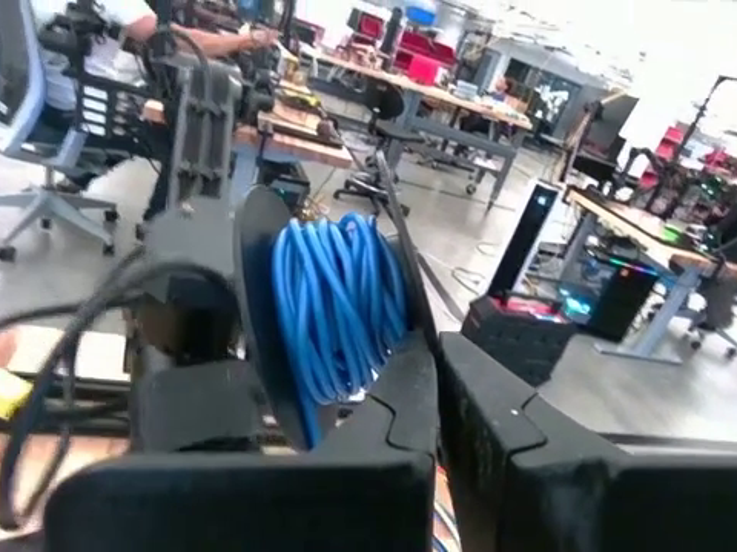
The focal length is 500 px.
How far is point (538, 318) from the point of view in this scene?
221.4cm

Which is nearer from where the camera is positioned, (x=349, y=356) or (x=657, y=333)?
(x=349, y=356)

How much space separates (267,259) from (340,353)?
28 mm

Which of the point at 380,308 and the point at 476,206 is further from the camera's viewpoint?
the point at 476,206

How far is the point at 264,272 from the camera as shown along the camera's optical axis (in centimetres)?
11.5

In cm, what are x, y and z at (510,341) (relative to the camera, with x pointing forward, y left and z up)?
(219.7, -64.0, -29.3)

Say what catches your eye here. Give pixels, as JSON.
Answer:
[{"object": "black round spool", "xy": [258, 276]}]

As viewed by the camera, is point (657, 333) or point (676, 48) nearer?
point (657, 333)

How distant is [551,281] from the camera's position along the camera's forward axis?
11.709 ft

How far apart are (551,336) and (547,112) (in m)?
3.41

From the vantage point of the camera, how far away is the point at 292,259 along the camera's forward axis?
0.12 m

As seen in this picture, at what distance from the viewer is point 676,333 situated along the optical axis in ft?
12.04

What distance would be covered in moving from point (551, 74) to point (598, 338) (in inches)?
113.46

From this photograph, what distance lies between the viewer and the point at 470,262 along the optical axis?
394.4 cm

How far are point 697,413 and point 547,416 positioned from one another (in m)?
3.45

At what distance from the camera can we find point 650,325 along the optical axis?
310.9 centimetres

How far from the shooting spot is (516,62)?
482.6 cm

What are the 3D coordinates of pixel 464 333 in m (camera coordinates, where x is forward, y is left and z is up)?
(2.276, -0.447, -0.266)
